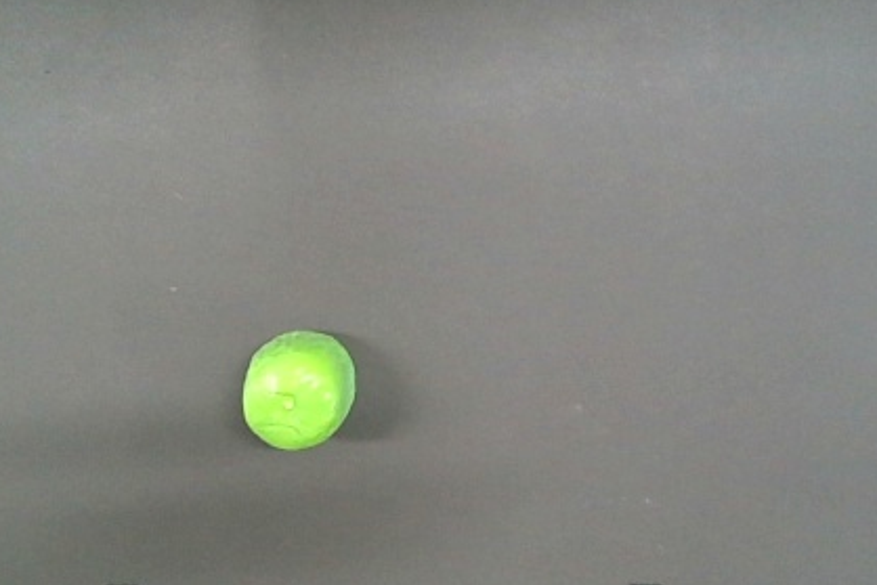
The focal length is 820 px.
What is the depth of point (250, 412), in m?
0.507
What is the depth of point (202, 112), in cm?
54.0
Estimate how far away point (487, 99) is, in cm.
53.7
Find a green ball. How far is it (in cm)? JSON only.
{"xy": [303, 376], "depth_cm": 50.0}
